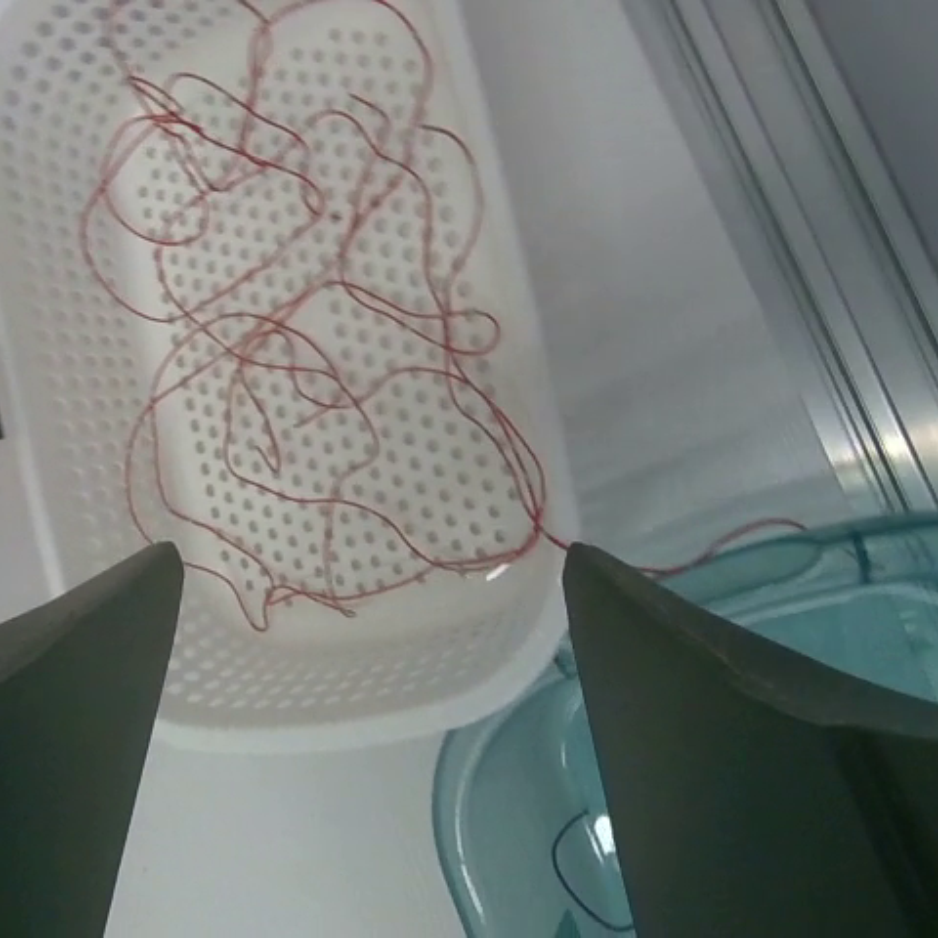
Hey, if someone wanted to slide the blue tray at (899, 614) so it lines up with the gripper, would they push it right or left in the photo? left
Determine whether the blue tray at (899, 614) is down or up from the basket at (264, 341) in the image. down
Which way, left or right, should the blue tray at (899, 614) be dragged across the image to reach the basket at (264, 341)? left
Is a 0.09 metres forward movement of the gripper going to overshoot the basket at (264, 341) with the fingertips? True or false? false
